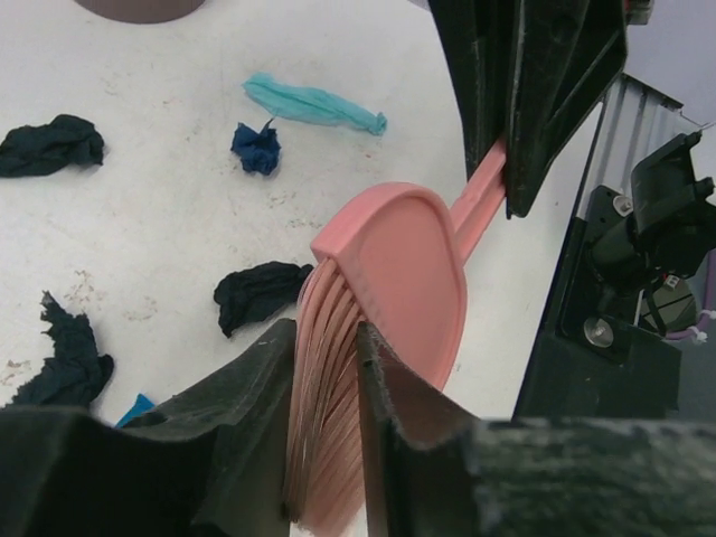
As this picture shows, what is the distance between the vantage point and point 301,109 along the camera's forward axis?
48.1 cm

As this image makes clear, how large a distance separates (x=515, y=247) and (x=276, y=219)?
0.234 metres

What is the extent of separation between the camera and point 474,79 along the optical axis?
0.189 metres

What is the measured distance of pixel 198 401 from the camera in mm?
83

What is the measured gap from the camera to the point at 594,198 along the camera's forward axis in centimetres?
52.8

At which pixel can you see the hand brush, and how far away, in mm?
(398,274), 162 mm

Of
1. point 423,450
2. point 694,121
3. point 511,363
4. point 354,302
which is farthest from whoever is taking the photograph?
point 694,121

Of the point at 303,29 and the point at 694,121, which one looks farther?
the point at 694,121

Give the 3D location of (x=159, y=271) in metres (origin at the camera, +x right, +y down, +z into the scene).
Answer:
(-0.161, 0.002, 0.386)

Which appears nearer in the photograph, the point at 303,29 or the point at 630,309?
the point at 630,309

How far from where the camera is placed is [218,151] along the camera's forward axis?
45.1cm

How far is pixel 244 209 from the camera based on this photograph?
430mm

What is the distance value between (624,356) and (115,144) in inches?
19.85

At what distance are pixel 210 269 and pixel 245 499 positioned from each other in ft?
1.106

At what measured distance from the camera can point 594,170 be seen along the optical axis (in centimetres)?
55.9

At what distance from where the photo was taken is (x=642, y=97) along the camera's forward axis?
0.642m

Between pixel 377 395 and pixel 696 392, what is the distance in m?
0.494

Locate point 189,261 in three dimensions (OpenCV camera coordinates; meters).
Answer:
(-0.139, -0.006, 0.396)
